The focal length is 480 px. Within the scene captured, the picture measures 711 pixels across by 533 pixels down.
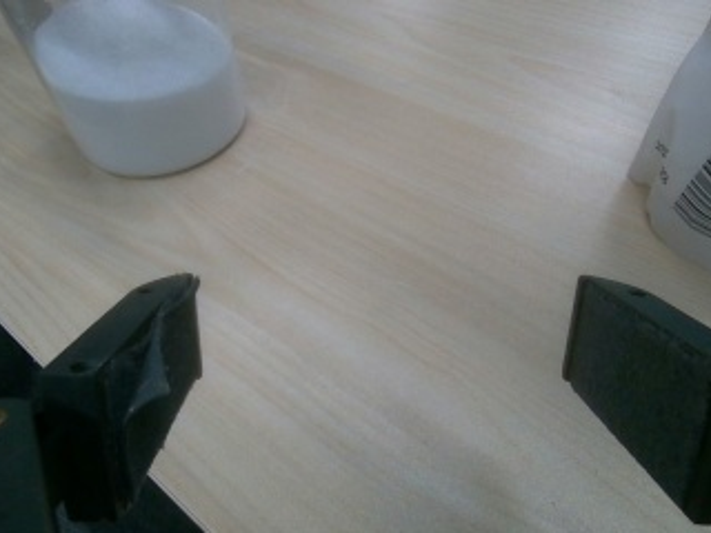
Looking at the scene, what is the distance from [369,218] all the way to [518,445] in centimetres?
9.6

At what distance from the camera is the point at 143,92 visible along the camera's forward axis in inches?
6.92

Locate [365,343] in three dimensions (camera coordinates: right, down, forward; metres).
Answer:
(0.003, 0.024, 0.153)

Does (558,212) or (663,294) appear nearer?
(663,294)

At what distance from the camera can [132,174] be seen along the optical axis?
204 millimetres

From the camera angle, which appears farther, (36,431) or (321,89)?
(321,89)

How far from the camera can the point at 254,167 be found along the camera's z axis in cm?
20.9

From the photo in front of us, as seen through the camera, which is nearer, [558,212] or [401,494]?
[401,494]

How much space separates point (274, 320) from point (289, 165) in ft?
0.261

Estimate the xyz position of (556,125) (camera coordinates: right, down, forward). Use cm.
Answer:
(9.1, -6.4, 22.2)

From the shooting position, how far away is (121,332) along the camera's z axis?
7.2cm

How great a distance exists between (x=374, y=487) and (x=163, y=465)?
5.8 cm

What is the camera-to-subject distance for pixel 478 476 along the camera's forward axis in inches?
5.00

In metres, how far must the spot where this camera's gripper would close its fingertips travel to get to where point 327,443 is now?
0.049

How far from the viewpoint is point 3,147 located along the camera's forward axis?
0.224 metres

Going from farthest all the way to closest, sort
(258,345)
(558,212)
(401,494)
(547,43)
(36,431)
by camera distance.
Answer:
(547,43), (558,212), (258,345), (401,494), (36,431)

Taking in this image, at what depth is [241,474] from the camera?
128mm

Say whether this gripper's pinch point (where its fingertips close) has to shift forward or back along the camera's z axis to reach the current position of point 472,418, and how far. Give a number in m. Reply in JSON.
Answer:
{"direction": "forward", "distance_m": 0.024}

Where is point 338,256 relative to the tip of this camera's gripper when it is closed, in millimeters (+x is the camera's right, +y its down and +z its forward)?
(-11, -10, 64)

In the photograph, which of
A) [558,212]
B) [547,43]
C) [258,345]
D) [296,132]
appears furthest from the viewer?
[547,43]

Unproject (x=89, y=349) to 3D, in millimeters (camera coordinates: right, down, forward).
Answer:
(-38, 12, 67)

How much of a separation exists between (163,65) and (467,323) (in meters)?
0.142

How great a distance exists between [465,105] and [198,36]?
0.125m

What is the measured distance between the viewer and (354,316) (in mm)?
160

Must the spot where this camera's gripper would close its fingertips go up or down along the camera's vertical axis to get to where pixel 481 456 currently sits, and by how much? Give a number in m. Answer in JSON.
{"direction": "down", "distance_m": 0.044}

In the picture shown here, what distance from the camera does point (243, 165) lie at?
210 millimetres

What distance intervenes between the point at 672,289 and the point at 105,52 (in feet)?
0.686
